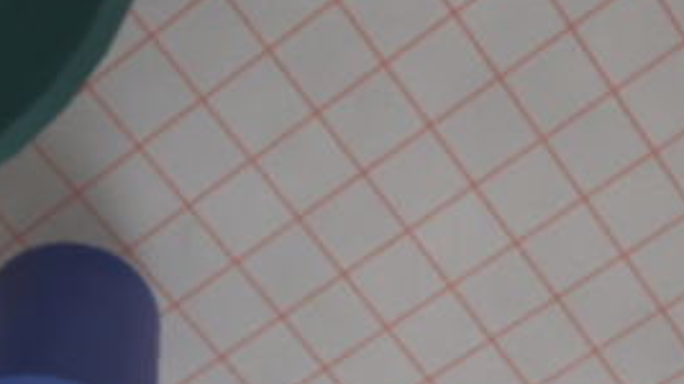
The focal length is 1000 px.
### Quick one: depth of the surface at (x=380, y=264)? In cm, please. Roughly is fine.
16 cm

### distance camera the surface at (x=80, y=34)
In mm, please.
113 mm

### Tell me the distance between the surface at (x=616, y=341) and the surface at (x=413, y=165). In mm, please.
47 mm

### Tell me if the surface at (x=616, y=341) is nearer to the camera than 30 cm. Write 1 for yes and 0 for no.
1

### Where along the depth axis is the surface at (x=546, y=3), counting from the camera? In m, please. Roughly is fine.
0.15 m

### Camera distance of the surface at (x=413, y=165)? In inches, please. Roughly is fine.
6 in

